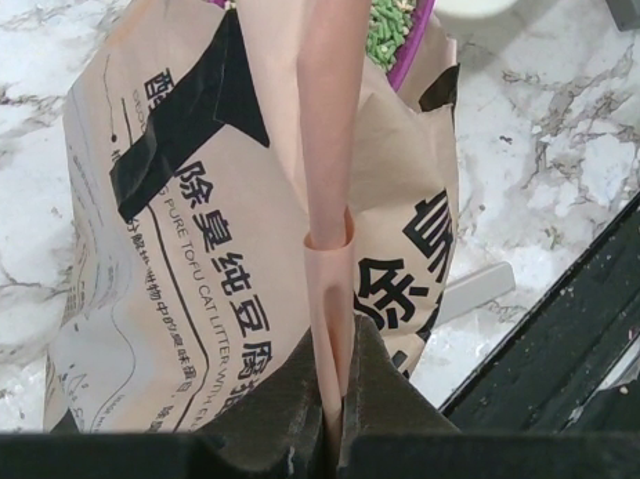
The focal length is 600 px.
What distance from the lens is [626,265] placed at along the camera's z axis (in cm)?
40.0

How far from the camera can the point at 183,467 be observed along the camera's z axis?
3.4 centimetres

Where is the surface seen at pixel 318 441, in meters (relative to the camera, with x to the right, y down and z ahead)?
(0.000, 0.025, 0.074)

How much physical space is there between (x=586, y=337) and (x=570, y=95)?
0.568 ft

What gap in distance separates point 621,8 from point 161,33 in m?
0.400

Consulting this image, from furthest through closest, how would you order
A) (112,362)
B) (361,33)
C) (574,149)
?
(574,149) → (112,362) → (361,33)

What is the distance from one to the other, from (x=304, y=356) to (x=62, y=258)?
25.4cm

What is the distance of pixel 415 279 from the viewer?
0.537 feet

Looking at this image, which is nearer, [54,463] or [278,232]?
[54,463]

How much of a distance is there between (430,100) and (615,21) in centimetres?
35.7

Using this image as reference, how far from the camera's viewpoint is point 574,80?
42.1 centimetres

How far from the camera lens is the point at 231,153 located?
0.457ft

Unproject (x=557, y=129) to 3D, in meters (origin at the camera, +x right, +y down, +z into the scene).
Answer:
(0.168, -0.078, 0.410)

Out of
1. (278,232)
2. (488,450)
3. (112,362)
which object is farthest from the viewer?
(112,362)

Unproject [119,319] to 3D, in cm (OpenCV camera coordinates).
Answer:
(-5.8, 2.4, 18.0)

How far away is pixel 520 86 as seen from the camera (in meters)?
0.411

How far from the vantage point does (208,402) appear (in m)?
0.148

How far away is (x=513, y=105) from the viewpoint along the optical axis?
0.406 meters

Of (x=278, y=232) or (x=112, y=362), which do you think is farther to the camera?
(x=112, y=362)

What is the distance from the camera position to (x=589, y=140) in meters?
0.414

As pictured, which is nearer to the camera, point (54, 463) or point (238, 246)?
point (54, 463)

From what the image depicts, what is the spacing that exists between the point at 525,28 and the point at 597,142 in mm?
98

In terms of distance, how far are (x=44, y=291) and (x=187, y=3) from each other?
0.223 metres
